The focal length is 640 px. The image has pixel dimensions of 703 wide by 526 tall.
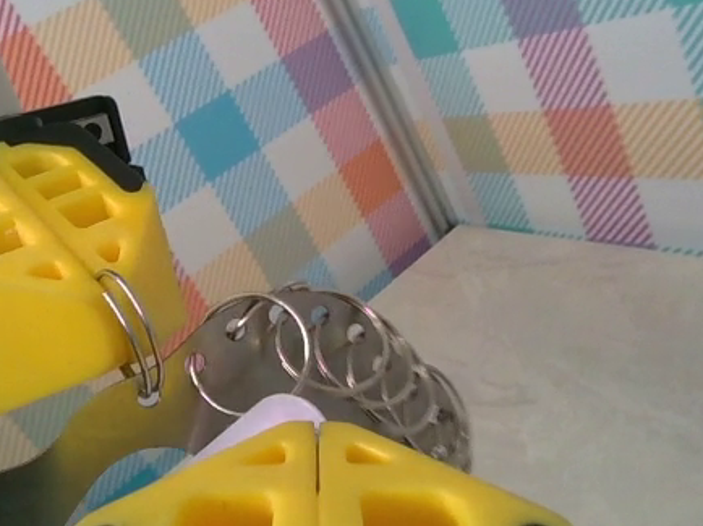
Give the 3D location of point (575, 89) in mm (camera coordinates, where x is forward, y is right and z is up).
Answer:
(683, 239, 185)

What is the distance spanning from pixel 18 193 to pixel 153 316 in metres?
0.042

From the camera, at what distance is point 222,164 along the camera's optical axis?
0.811 metres

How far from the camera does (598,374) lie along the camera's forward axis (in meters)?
0.599

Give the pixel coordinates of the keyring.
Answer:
[132,321]

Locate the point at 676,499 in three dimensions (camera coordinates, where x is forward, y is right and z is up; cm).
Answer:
(47.2, 22.6, -16.5)

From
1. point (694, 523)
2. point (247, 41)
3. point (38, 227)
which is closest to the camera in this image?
point (38, 227)

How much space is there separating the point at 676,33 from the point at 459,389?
15.27 inches

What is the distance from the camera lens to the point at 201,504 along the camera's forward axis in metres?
0.072

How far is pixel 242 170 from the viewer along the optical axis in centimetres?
82.8

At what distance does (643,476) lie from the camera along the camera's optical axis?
19.55 inches

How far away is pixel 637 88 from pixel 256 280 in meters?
0.509

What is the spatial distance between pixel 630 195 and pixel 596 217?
0.066m

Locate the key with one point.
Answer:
(266, 423)

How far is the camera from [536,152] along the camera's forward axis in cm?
78.4

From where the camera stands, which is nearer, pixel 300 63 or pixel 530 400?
pixel 530 400

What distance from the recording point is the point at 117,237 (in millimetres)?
121

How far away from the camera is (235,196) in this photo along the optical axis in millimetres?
828

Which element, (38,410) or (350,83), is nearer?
(38,410)
